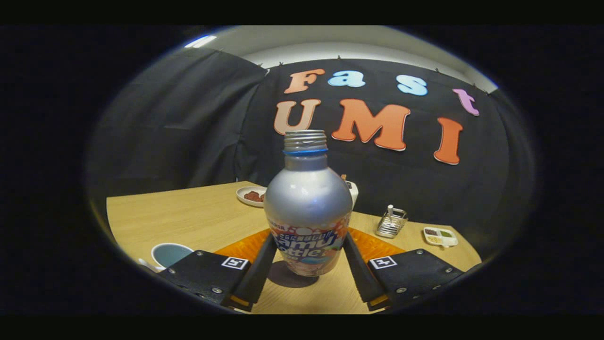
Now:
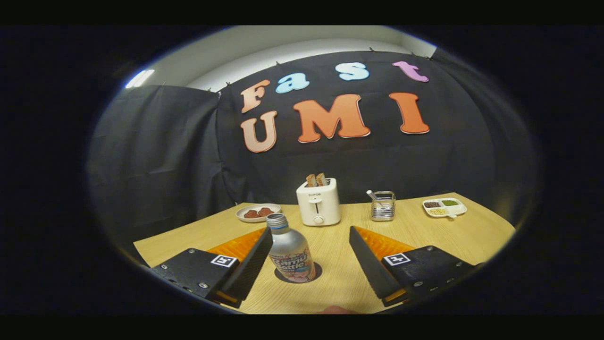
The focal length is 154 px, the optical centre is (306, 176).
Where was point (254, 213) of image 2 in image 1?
[256, 195]
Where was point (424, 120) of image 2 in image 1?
[458, 152]
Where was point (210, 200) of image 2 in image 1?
[212, 170]
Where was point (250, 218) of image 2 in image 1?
[251, 200]
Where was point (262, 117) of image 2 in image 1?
[303, 102]
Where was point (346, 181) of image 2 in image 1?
[361, 189]
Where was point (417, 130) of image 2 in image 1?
[448, 160]
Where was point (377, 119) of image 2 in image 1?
[416, 138]
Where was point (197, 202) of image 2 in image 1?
[197, 168]
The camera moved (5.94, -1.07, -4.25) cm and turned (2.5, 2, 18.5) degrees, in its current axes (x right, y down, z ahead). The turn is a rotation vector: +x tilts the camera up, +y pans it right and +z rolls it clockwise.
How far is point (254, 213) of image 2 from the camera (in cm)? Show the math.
Match in image 1: (256, 195)
Lens distortion: too large to triangulate
Depth ≈ 68.0 cm
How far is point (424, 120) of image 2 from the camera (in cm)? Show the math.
Match in image 1: (458, 152)
Lens distortion: too large to triangulate
Depth ≈ 56.4 cm
